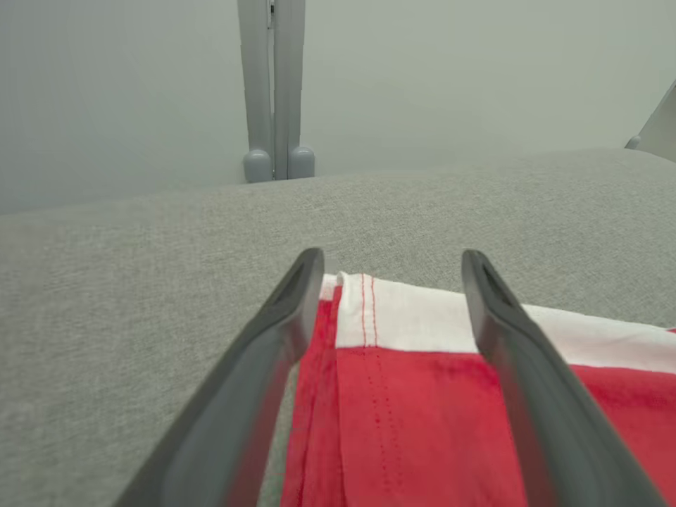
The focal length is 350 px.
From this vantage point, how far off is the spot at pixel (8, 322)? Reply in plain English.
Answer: The camera sees the spot at pixel (8, 322) at a depth of 15.2 centimetres.
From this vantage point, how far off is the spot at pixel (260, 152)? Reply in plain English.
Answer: The camera sees the spot at pixel (260, 152) at a depth of 52.7 centimetres.
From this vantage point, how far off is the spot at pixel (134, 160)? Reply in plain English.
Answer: The camera sees the spot at pixel (134, 160) at a depth of 47.7 centimetres.
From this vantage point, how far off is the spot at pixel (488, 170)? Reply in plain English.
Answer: The camera sees the spot at pixel (488, 170) at a depth of 32.4 centimetres.
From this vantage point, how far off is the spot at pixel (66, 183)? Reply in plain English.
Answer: The camera sees the spot at pixel (66, 183) at a depth of 46.8 centimetres.
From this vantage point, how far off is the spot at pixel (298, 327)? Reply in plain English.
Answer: The camera sees the spot at pixel (298, 327) at a depth of 8.3 centimetres.
